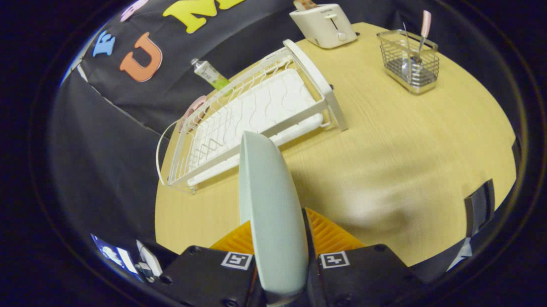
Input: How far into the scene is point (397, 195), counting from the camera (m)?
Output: About 0.133 m
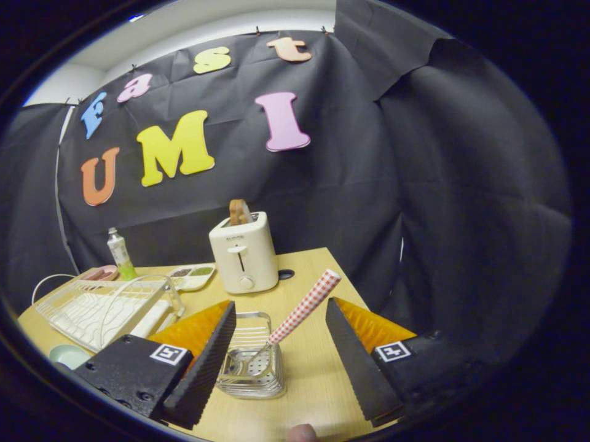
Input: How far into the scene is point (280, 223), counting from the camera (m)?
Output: About 0.716 m
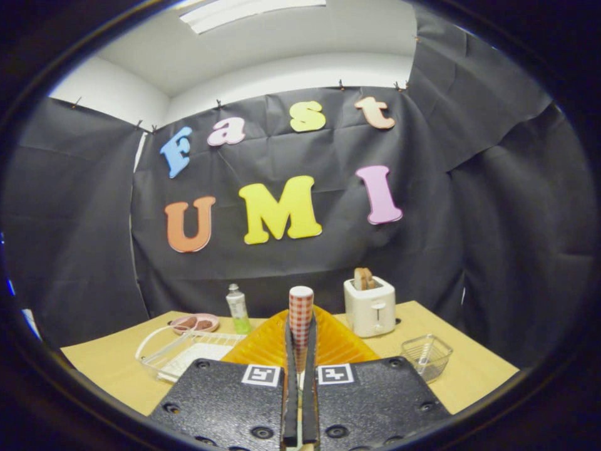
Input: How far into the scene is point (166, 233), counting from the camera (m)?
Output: About 0.876 m
